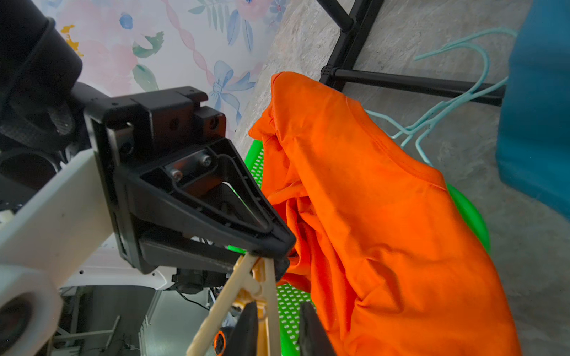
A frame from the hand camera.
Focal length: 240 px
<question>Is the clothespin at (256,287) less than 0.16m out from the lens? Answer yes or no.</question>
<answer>yes</answer>
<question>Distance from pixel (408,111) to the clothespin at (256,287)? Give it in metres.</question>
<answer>0.345</answer>
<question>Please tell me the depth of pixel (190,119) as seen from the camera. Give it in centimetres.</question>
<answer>13.6</answer>
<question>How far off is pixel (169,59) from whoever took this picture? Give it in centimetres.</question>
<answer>62.7</answer>
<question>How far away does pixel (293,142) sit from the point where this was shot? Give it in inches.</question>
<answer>13.7</answer>
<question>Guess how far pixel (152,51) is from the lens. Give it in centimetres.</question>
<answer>60.0</answer>
